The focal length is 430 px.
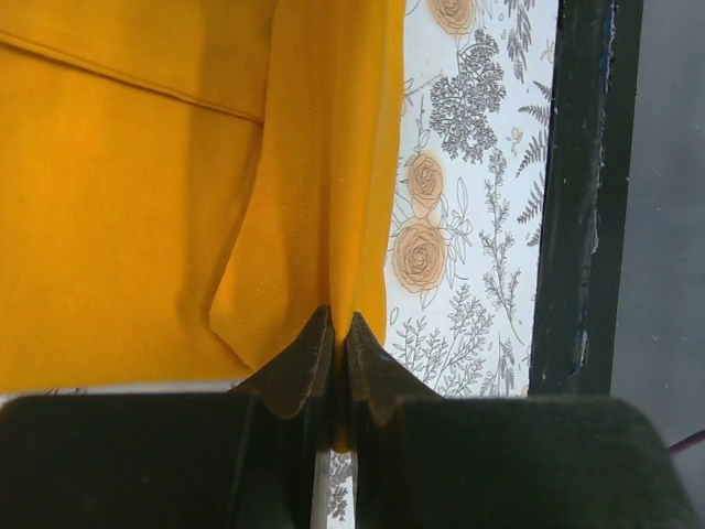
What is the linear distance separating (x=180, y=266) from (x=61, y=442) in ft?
0.434

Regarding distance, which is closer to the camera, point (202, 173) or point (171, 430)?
point (171, 430)

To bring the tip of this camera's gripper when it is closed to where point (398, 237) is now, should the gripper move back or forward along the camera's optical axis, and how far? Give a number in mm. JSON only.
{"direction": "forward", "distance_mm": 75}

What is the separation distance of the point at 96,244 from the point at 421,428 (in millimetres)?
136

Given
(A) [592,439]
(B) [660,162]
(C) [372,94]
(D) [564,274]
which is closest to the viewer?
(A) [592,439]

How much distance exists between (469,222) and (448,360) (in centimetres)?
8.2

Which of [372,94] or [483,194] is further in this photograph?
[483,194]

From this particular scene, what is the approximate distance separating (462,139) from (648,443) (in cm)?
24.0

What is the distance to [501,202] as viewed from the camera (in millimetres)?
273

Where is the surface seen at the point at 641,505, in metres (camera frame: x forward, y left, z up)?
(0.029, -0.020, -0.016)

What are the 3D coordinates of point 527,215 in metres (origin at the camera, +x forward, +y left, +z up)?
(0.290, -0.123, 0.036)

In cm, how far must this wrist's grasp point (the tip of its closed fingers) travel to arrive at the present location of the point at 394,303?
8.0

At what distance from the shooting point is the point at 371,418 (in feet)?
0.212

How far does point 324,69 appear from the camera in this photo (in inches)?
5.57

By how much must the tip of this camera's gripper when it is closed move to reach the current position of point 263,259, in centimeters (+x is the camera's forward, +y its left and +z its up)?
(0.6, 2.7, 2.1)

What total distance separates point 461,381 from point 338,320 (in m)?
0.155

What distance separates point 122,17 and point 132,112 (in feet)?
0.101

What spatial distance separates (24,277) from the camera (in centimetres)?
13.0

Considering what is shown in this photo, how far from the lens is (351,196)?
13.8cm

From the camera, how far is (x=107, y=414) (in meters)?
0.033

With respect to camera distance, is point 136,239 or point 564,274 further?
point 564,274

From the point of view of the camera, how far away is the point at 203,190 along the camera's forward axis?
16.1 cm

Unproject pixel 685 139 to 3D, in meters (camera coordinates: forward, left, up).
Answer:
(0.453, -0.363, 0.137)

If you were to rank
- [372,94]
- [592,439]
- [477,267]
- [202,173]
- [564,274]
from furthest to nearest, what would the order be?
[564,274], [477,267], [202,173], [372,94], [592,439]

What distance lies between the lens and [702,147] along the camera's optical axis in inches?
19.03

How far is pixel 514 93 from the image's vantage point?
0.913 ft

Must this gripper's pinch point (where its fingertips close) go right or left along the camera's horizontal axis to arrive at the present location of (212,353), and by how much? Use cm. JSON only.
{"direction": "left", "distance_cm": 4.8}
